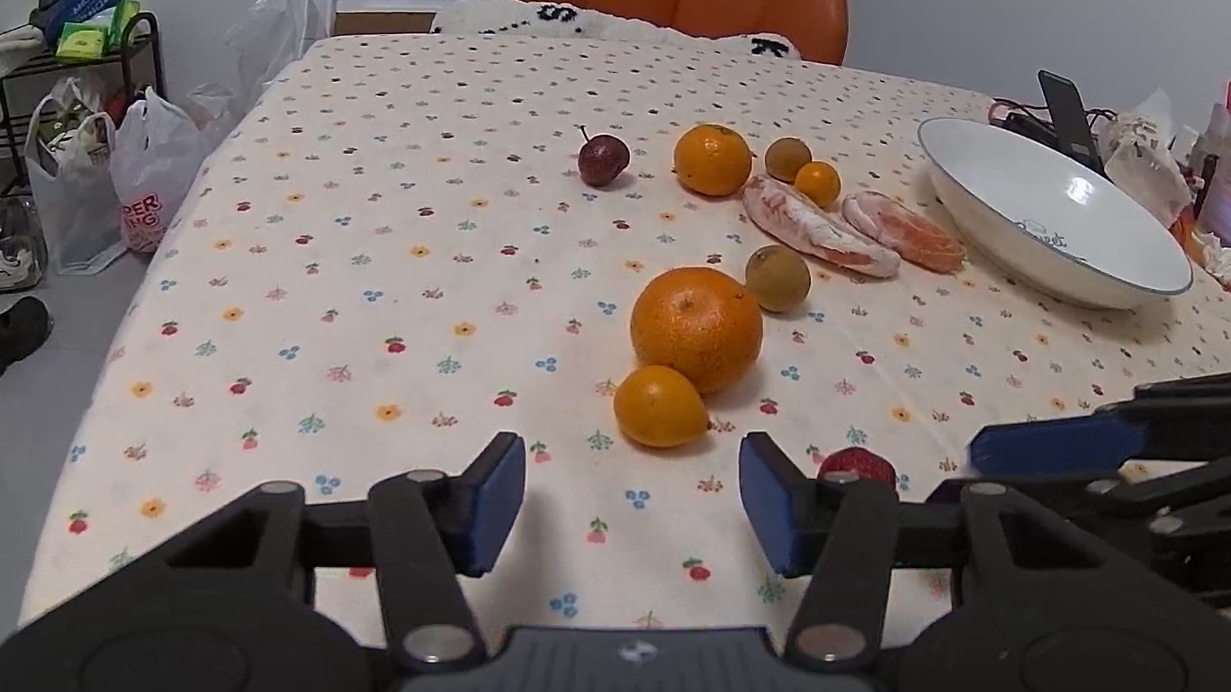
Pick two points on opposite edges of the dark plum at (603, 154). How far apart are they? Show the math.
Physical size ≈ 2.8 cm
Opposite edges: (600, 188), (606, 133)
Size in pixels = √((606 − 600)² + (188 − 133)²) = 55 px
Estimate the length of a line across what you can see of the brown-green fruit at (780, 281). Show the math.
Physical size ≈ 2.9 cm
Opposite edges: (746, 262), (807, 297)
Size in pixels = √((807 − 746)² + (297 − 262)²) = 70 px
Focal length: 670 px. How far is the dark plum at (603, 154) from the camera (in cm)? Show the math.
Distance from the camera = focal length × physical size / size in pixels = 670 × 2.8 / 55 = 34.1 cm
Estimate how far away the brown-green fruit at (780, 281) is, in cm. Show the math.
Distance from the camera = focal length × physical size / size in pixels = 670 × 2.9 / 70 = 27.8 cm
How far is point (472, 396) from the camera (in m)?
0.209
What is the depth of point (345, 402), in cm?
19.6
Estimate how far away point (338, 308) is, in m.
0.230
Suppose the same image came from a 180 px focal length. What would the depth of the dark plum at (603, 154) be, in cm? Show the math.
Distance from the camera = focal length × physical size / size in pixels = 180 × 2.8 / 55 = 9.2 cm
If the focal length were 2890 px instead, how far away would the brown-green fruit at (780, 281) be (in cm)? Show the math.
Distance from the camera = focal length × physical size / size in pixels = 2890 × 2.9 / 70 = 119.7 cm
